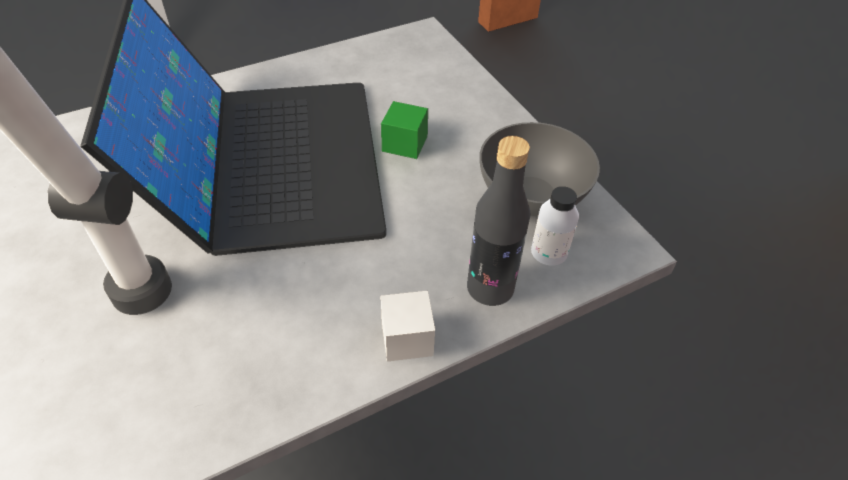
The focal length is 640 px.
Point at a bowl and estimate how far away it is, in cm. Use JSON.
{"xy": [545, 161], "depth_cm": 93.4}
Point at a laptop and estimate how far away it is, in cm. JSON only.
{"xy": [232, 147], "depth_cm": 94.8}
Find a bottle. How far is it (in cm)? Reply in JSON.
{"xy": [555, 227], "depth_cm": 77.6}
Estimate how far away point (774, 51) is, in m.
2.307
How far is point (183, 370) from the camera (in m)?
0.720
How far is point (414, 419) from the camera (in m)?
1.358
